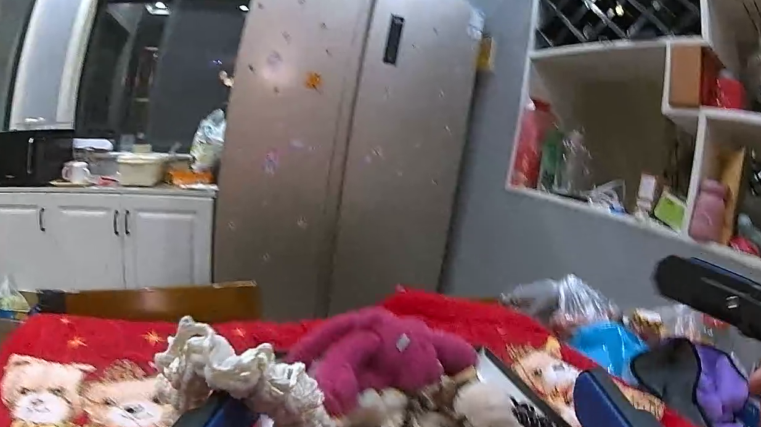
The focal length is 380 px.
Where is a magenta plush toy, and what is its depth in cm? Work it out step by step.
Location: (382, 354)
Opposite edges: (365, 308), (391, 388)
Size in pixels = sqrt((391 - 365)**2 + (388 - 308)**2) = 84 px
True size ~ 8.2 cm
Distance from the camera = focal length * true size / size in pixels = 380 * 8.2 / 84 = 37.1 cm
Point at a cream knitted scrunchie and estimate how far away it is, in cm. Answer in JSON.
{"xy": [252, 385], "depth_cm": 8.9}
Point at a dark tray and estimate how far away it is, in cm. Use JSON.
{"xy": [548, 425], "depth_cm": 36.9}
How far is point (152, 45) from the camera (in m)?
1.462
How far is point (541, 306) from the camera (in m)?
0.830
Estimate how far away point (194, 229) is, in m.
1.469
